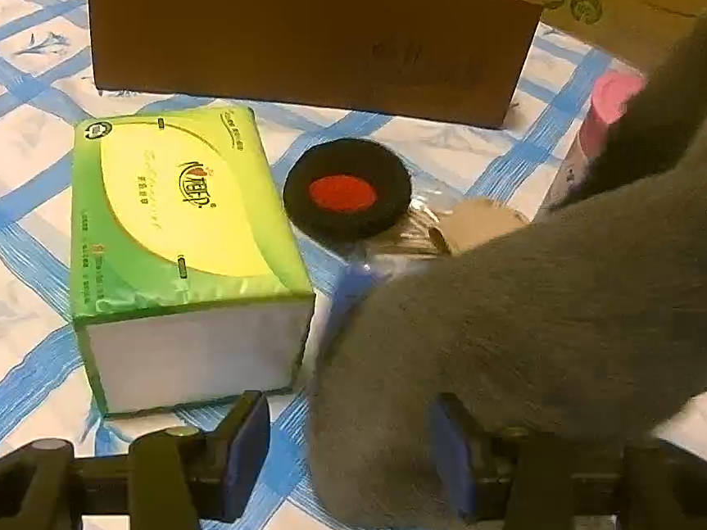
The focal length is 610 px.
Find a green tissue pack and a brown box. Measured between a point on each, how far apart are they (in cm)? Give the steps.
Green tissue pack: at (191, 289), depth ≈ 23.0 cm
Brown box: at (351, 5), depth ≈ 41.2 cm
Difference across the image ≈ 20.1 cm
Depth difference = 41.2 - 23.0 = 18.2 cm
Distance = sqrt(difference across the image^2 + depth difference^2) = sqrt(20.1^2 + 18.2^2) = 27.1 cm
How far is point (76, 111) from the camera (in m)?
0.427
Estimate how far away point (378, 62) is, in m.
0.451
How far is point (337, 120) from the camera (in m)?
0.468
